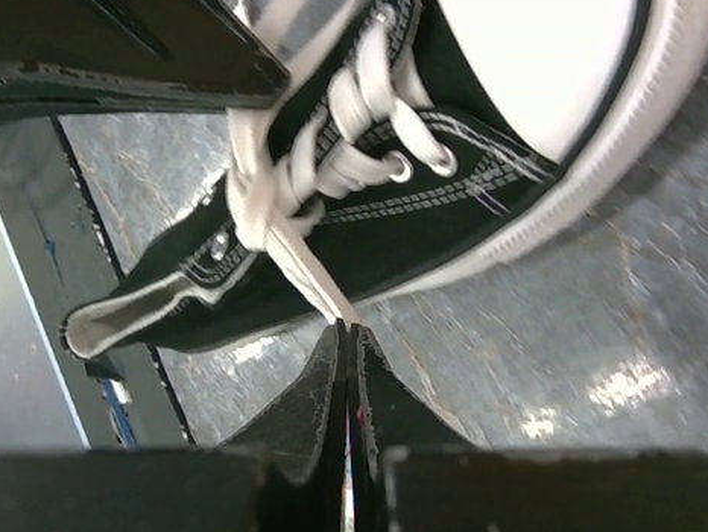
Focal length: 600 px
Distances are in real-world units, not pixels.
* **Euclidean distance the spot at (315, 148) to the spot at (502, 84):** 5 centimetres.
* **depth at the spot at (657, 117):** 14 centimetres.
* **more distant of the spot at (652, 122) / the spot at (658, 260):** The spot at (658, 260).
* **Euclidean distance the spot at (657, 117) to the spot at (658, 260):** 4 centimetres.
* **shallower of the spot at (502, 84) and the spot at (315, 148):** The spot at (502, 84).
